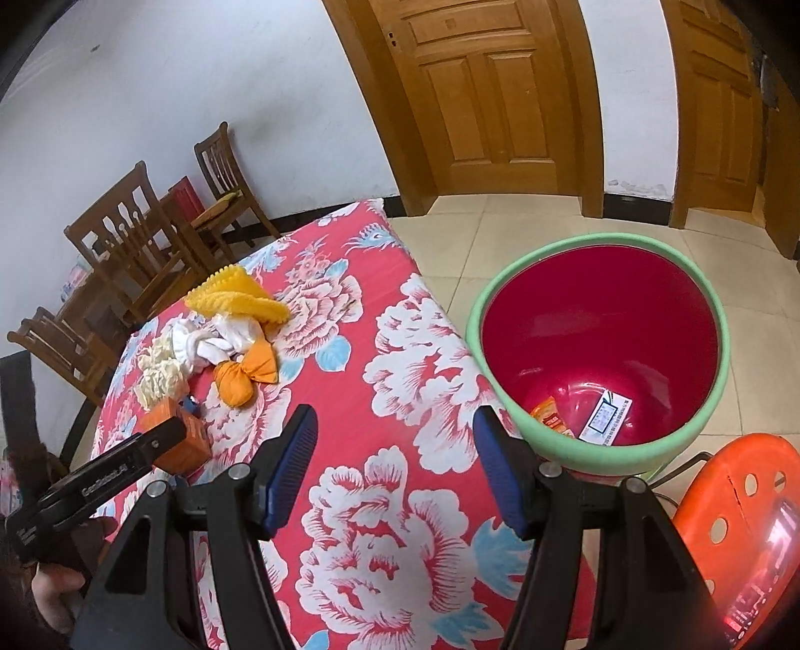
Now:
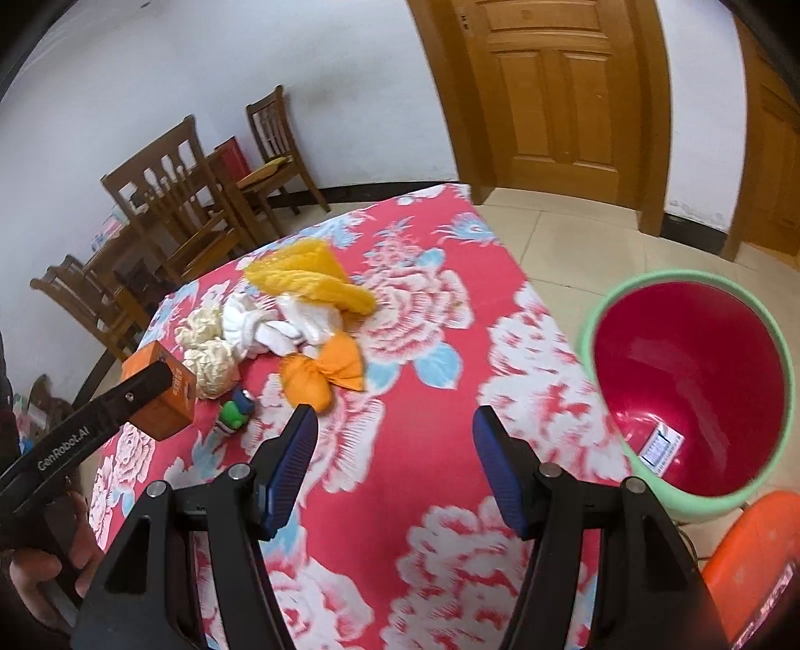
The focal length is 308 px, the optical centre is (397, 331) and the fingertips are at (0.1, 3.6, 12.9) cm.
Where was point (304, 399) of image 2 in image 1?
[231, 395]
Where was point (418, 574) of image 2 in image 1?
[320, 528]
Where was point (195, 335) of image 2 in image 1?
[153, 360]
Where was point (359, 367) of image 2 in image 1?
[274, 365]
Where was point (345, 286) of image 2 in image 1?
[257, 300]
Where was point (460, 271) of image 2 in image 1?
[358, 275]
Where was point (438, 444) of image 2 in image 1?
[331, 415]
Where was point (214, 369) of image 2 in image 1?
[166, 382]
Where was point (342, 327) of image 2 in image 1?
[262, 335]
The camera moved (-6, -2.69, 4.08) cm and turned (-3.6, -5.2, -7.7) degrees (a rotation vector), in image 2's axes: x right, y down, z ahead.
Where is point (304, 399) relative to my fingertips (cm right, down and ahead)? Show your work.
Match in image 1: (231, 395)
Lens distortion: significant, but it mostly cancels in the depth
Without the rotation = (231, 395) rotated by (3.6, 5.2, 7.7) degrees = (261, 353)
Shift in y = 353 − 399 = -46 px
Pixels from centre = 353 − 331 = 22 px
Depth = (focal length × move down − pixels from centre × move ahead) / shift = (308 × (-2.69) − 22 × 4.08) / (-46) = (-828.52 − 89.76) / (-46) = -918.28 / (-46) = 20.0 cm
Right of the camera ≈ -6.3 cm
Down from the camera ≈ 4.7 cm
From the fingertips = (right, down, depth) − fingertips = (-6.3, 4.7, 20.0) − (0.1, 3.6, 12.9) = (-6.4, 1.1, 7.1) cm
If I closed now, would that point be between the fingertips? no
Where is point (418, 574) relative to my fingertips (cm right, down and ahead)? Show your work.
Match in image 1: (320, 528)
Lens distortion: too large to triangulate
Estimated depth ≈ 12.7 cm
Right of the camera ≈ 1.2 cm
Down from the camera ≈ 13.1 cm
From the fingertips = (right, down, depth) − fingertips = (1.2, 13.1, 12.7) − (0.1, 3.6, 12.9) = (1.1, 9.5, -0.2) cm
If I closed now, would that point be between the fingertips? no
